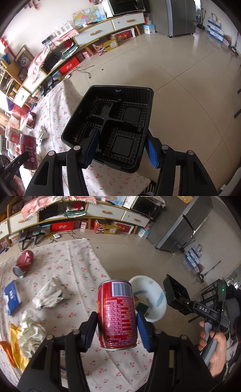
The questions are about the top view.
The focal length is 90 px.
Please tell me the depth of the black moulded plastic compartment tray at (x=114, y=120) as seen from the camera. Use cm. 12 cm
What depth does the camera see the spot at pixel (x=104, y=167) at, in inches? 9 in
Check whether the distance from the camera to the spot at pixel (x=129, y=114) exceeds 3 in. Yes
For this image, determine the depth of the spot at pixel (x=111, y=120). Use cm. 12 cm
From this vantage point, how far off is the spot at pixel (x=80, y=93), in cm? 77 cm
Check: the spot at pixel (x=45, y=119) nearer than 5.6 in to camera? No
